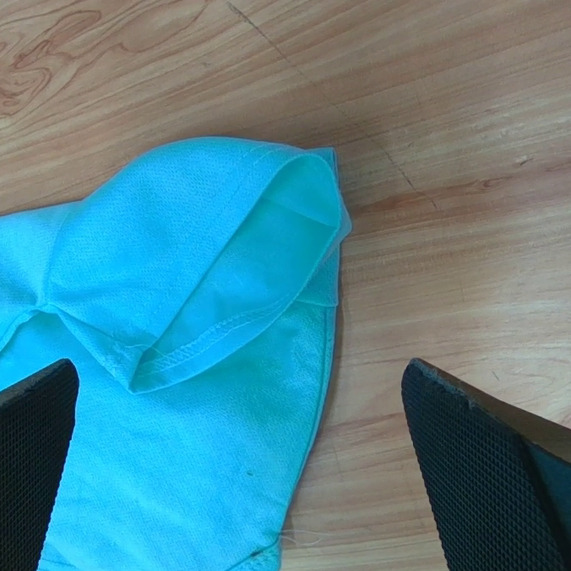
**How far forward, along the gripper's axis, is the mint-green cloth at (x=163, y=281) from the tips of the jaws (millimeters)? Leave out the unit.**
68

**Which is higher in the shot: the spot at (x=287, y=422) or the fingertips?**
the fingertips

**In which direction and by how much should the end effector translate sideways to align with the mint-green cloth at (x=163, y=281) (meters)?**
left 0.03

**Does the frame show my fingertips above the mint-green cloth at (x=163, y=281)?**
no

